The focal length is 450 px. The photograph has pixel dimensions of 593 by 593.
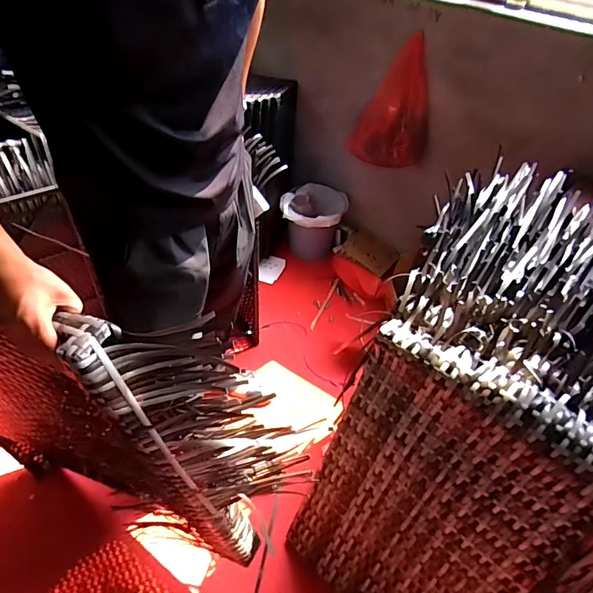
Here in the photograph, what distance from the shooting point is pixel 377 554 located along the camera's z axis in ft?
3.182

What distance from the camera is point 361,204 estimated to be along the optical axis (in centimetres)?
179.1

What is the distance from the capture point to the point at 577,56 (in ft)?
3.765

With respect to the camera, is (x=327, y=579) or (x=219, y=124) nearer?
(x=219, y=124)

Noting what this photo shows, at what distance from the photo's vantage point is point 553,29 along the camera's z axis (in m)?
1.163

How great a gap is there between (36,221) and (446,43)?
125.8 centimetres

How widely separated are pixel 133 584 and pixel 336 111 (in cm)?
160.0

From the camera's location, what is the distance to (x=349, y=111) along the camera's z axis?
1.655 m

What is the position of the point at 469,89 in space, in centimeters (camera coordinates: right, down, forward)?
(53.1, -63.6, 138.8)

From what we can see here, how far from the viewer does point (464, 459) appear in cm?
78.6

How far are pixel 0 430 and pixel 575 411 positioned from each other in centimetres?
118.0

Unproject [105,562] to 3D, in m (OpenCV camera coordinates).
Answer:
(-0.469, 0.654, 1.110)

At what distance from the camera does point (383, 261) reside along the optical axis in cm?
180.7

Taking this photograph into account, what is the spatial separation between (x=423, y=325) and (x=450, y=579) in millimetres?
500

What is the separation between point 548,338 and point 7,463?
4.572ft

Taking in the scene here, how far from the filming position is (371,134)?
1557mm

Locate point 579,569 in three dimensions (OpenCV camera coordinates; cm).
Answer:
(48.7, 46.9, 77.5)

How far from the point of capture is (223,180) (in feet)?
2.306

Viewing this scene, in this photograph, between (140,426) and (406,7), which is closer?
(140,426)

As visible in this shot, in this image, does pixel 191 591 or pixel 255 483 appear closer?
pixel 255 483

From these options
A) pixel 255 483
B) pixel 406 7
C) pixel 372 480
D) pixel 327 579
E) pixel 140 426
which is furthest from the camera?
pixel 406 7

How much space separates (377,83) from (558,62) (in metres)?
0.543

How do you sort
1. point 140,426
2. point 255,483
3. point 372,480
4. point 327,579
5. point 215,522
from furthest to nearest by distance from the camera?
1. point 327,579
2. point 372,480
3. point 215,522
4. point 255,483
5. point 140,426
